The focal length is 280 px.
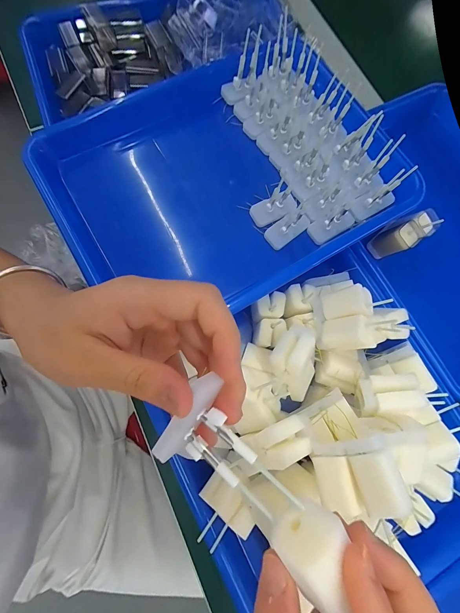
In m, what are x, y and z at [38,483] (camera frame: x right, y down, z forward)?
(-0.183, 0.169, 0.272)

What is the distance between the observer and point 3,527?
217mm

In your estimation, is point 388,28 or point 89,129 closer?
point 89,129

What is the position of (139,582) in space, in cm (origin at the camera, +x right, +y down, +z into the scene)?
(-13.2, 40.0, 41.2)

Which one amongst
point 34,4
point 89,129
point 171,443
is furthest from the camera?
point 34,4

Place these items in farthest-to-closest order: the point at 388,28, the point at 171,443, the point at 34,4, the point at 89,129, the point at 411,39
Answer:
the point at 411,39 > the point at 388,28 > the point at 34,4 > the point at 89,129 > the point at 171,443

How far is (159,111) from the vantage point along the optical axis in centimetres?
31.2

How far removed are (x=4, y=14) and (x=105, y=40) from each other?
0.796 feet

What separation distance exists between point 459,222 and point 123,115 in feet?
1.338

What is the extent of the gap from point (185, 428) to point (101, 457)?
336 millimetres

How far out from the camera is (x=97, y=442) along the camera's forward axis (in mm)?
391

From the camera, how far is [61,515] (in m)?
0.321

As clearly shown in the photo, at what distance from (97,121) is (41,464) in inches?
13.80

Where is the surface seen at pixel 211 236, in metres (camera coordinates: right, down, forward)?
(-0.019, -0.074, 0.300)

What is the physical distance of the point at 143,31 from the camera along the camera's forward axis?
0.368 m

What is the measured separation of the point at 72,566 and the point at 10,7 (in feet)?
2.565

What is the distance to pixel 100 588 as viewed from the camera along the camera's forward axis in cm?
39.2

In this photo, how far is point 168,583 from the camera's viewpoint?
43.2cm

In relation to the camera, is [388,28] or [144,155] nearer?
[144,155]

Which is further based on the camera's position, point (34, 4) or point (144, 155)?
point (34, 4)

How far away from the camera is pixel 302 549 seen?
10.6 cm

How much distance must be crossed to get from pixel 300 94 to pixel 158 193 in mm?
195

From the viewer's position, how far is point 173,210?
0.964 ft
